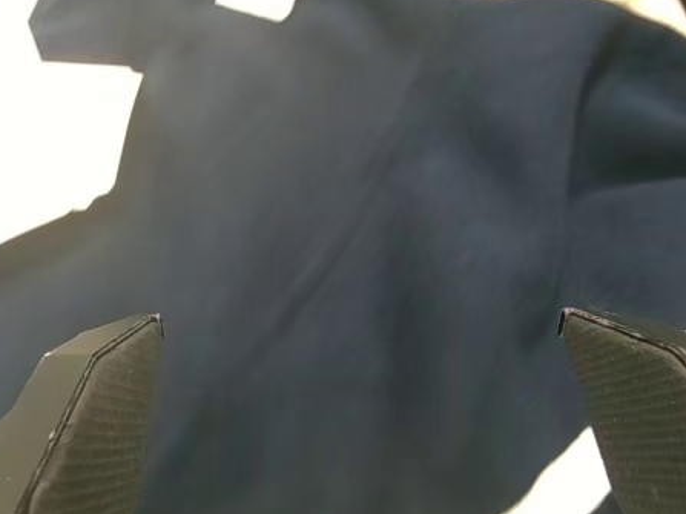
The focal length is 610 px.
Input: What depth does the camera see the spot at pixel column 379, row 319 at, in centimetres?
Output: 14.7 cm
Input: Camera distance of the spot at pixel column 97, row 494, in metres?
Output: 0.070 m
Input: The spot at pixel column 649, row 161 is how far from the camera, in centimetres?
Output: 16.8 cm
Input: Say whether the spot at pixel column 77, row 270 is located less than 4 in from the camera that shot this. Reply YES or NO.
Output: NO
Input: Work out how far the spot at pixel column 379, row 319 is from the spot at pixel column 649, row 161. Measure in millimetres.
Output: 86 mm
